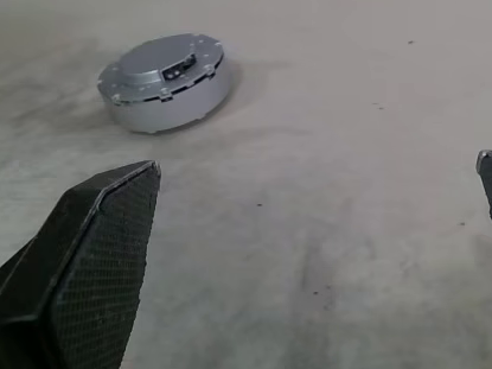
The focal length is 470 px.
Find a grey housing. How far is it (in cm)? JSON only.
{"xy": [170, 81], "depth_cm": 32.5}
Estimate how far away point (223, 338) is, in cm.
20.2
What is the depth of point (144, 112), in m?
0.32
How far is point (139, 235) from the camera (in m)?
0.09
